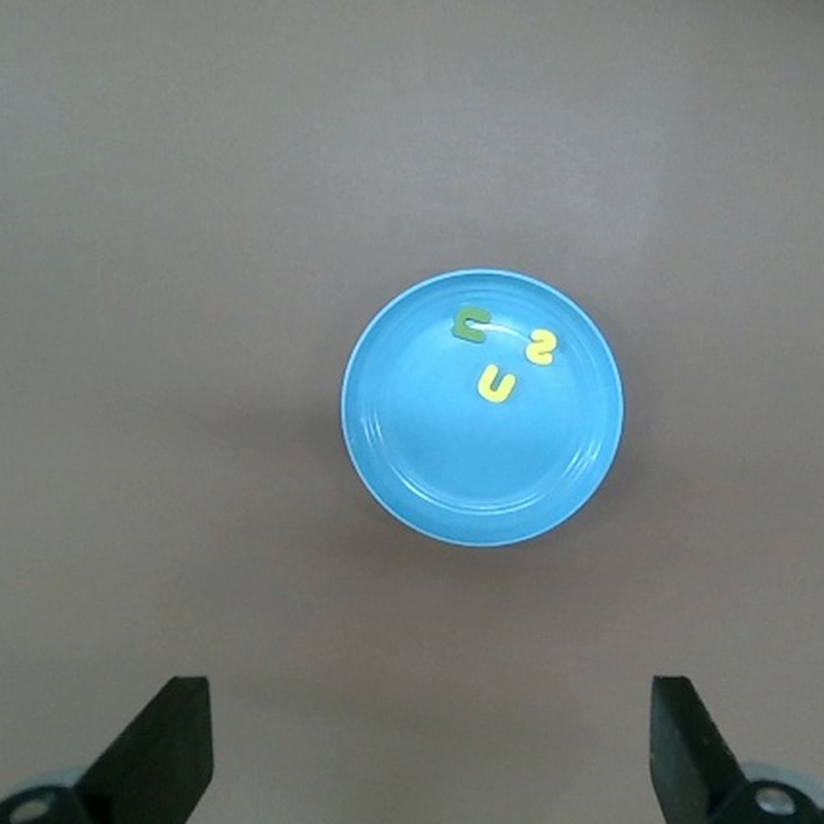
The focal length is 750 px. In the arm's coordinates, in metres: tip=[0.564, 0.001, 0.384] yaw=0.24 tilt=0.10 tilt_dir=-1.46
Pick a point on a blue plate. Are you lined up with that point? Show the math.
Blue plate: at (481, 390)
Where the gripper would land: (473, 394)
Gap right in the picture ≈ 0.006 m
Gap up in the picture ≈ 0.003 m
Picture right, in the arm's axes = (cos(yaw), sin(yaw)) = (cos(0.24), sin(0.24)) = (0.971, 0.238)
Picture up, in the arm's axes = (-sin(yaw), cos(yaw)) = (-0.238, 0.971)
Move = gap right × picture right + gap up × picture up = 0.006 × (0.971, 0.238) + 0.003 × (-0.238, 0.971) = (0.005, 0.004) m
Goal = tip + move = (0.564, 0.001) + (0.005, 0.004) = (0.569, 0.005) m
Length of the move = √(0.005² + 0.004²) = 0.006 m
Lined up (within 0.02 m)? 0.006 < 0.02, so yes
